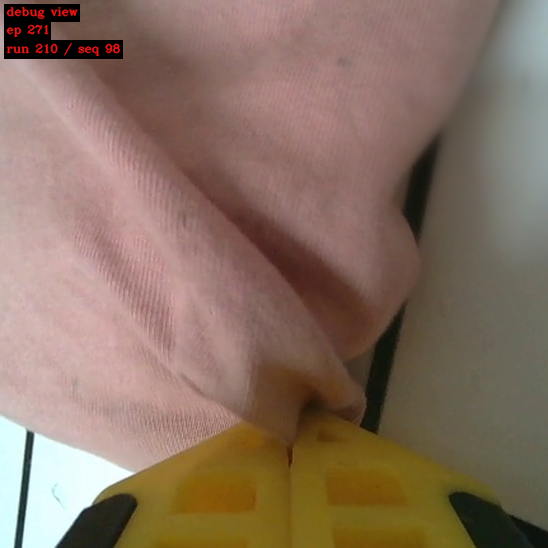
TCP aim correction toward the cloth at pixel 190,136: 0.8 in to the left; 1.8 in up
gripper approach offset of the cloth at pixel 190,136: 1.7 in
